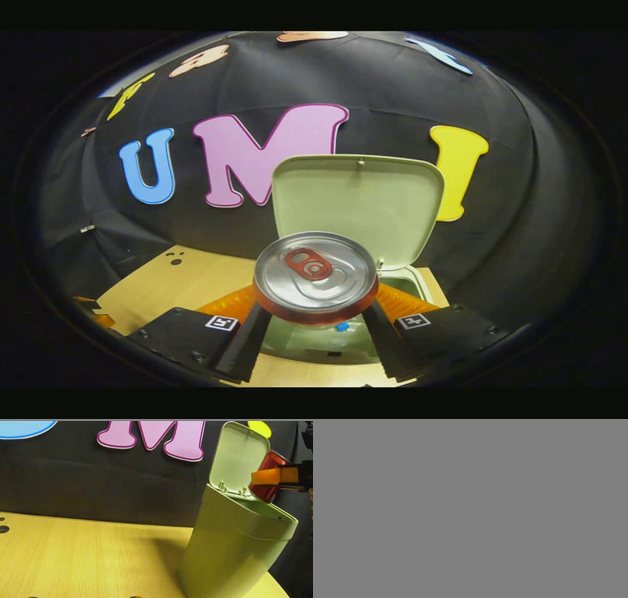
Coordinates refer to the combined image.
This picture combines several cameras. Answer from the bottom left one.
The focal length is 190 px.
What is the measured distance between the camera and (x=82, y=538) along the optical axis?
57.9 cm

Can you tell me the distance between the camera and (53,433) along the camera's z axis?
0.44m

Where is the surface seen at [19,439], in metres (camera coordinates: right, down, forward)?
(-0.368, -0.242, 0.409)

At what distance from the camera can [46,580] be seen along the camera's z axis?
36.3 centimetres

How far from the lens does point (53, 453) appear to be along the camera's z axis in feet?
1.56

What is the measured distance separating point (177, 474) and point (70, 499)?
0.38 metres

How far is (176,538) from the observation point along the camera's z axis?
756 millimetres

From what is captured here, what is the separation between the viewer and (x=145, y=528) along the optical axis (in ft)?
2.50

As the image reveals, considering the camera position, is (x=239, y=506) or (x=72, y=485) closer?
(x=239, y=506)

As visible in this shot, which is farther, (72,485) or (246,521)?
(72,485)

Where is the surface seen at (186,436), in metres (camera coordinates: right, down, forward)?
(0.114, -0.261, 0.582)

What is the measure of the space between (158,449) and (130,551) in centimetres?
37.2

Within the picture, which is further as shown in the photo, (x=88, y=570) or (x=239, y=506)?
(x=88, y=570)

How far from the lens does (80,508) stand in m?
0.62

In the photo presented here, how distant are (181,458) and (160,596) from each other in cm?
46.6

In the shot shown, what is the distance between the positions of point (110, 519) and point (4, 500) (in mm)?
400

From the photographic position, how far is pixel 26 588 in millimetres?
314

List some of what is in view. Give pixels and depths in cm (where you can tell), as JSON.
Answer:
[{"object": "red pop can", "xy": [271, 492]}, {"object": "pale green garbage bin", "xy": [231, 552], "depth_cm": 35.7}, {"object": "wooden desktop", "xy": [75, 570], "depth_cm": 43.2}]
